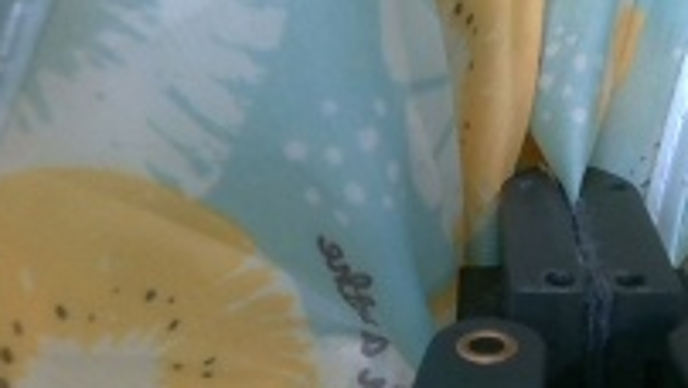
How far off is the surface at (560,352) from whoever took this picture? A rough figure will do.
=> 8 centimeters or so.
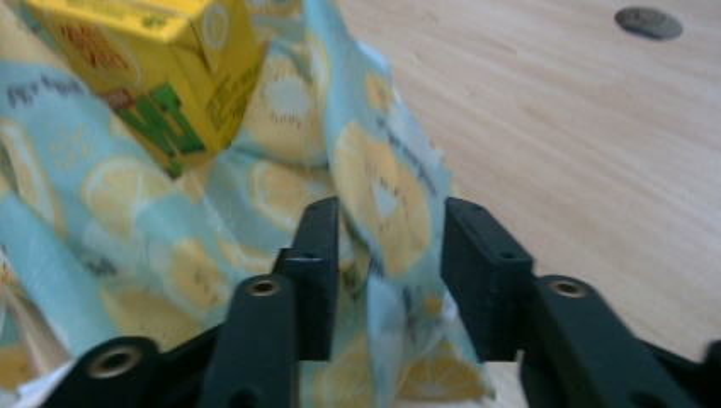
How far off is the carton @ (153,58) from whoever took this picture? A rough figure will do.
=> 13 centimeters or so.
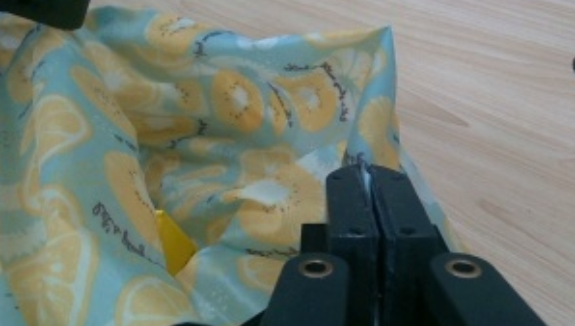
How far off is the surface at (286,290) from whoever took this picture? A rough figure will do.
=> 6 centimeters or so.
